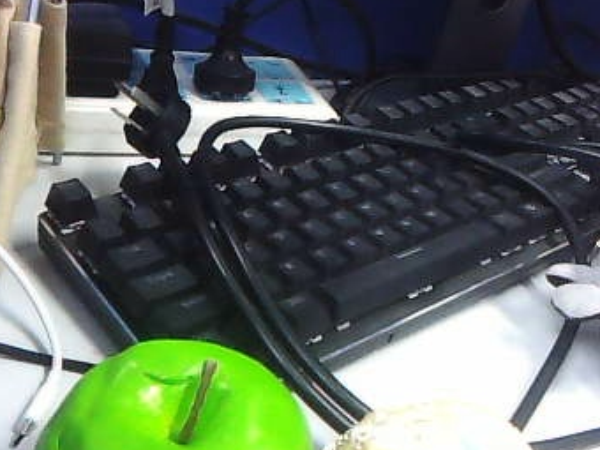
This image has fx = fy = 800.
Operator: Q: distance between the black keyboard located at (360, 217) and point (272, 135)? Tell me briefly.
Robot: Roughly 74mm.
Operator: please estimate depth for the black keyboard located at (360, 217)
Tell me briefly.
Robot: The depth is 395mm.
Operator: Order point (528, 263) and point (473, 396) by distance to the camera: which is closest? Tell me briefly.
Robot: The closer one is point (473, 396).
Operator: What's the distance from my viewpoint to point (25, 435)? Tell me briefly.
Robot: The camera is 289mm from point (25, 435).
Operator: Along the viewing direction, how far away is point (288, 297)? Tell me briefly.
Robot: I'd say 338mm.
